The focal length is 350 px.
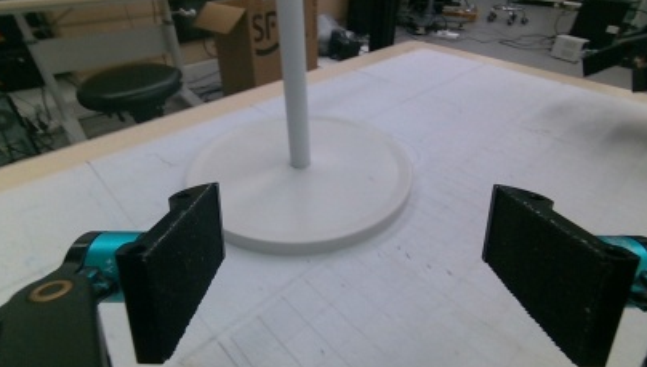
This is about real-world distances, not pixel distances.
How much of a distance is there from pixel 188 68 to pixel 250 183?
2549 mm

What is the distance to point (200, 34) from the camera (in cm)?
255.8

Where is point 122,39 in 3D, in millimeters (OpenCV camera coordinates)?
(-981, -703, 1679)

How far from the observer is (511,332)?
20.6 cm

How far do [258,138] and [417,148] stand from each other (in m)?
0.170

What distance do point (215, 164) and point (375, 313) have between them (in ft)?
0.662

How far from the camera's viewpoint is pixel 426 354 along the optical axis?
195 millimetres

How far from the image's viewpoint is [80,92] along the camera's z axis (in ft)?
3.327

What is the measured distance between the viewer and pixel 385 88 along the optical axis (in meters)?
0.505

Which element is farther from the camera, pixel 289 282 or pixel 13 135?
pixel 13 135

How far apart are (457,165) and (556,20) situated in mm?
4643

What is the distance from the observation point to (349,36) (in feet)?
8.544

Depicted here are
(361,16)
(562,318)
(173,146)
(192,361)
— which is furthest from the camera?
(361,16)

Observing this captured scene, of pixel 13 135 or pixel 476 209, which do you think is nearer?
pixel 476 209

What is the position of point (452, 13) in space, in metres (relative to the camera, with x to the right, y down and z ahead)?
(1.419, -1.872, 3.837)

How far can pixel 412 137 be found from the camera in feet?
1.293

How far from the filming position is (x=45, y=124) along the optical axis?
5.596 feet

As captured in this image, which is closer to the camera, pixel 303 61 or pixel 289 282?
pixel 289 282

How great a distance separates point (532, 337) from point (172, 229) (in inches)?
8.57

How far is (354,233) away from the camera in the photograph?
25.7 centimetres

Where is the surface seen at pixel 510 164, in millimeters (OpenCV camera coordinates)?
(189, -19, 352)

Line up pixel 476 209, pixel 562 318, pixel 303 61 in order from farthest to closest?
pixel 476 209
pixel 303 61
pixel 562 318

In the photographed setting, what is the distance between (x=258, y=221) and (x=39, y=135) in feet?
6.346
